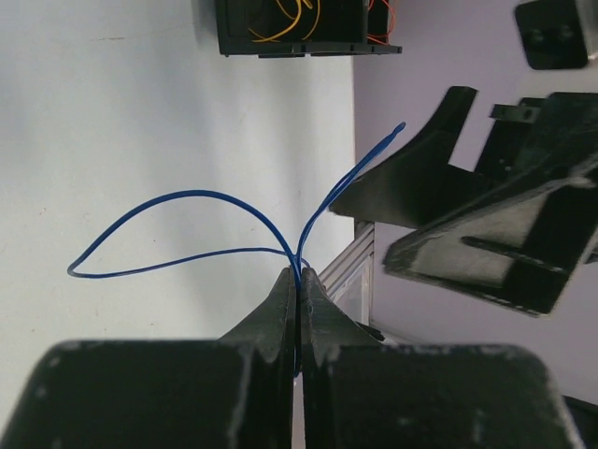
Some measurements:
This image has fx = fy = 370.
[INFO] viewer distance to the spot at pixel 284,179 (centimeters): 50
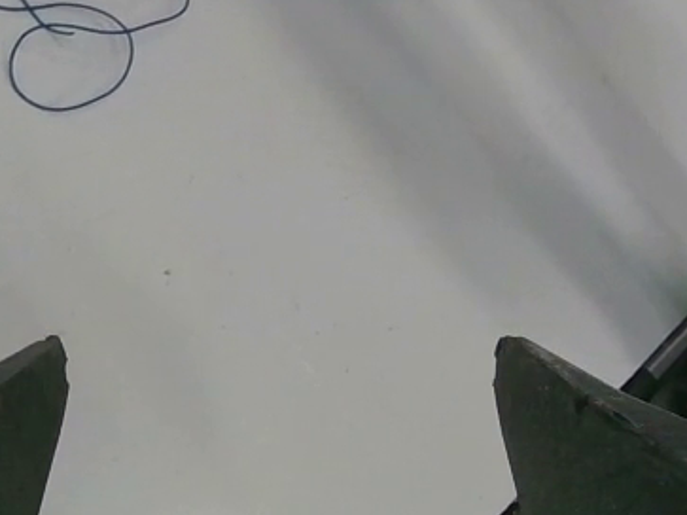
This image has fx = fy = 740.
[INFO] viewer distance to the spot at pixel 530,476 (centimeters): 13
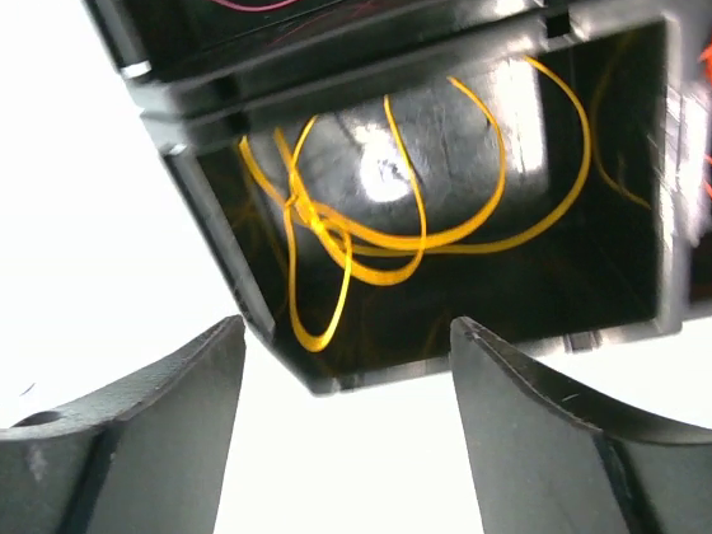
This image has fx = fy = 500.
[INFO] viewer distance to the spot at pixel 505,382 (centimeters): 10
